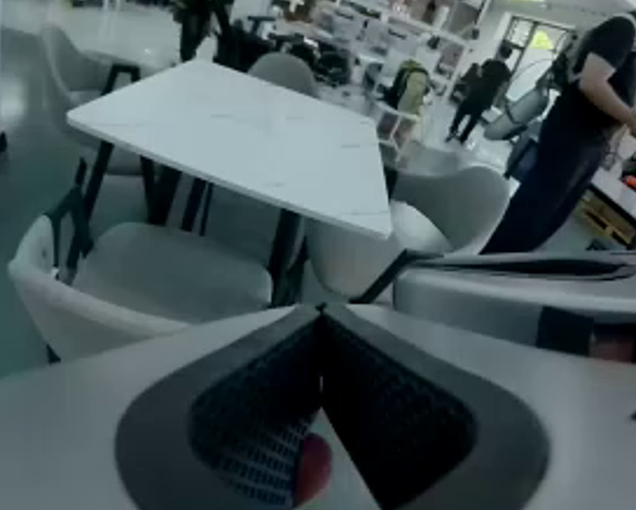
Tell me whether the point at (450, 235) is closer to the camera than the chair near (160, 281).
=> No
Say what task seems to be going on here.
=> No clear task can be made out, though the gripper seems to be closed or nearly closed around or in front of a small reddish thing.
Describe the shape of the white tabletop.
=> The white tabletop is a flat four-sided shape with straight edges.
Hey, which is nearer the camera, the point at (122, 239) or the point at (330, 129)?
=> The point at (122, 239)
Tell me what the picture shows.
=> A tilted view from a gripper shows a white table with light-coloured chairs around it in a busy indoor workspace, with people and cluttered shelves in the background.
Is the point at (410, 125) or is the point at (272, 104) the farther one from the camera?
=> The point at (410, 125)
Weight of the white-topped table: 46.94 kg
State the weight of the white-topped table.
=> The white-topped table weighs 46.94 kg.
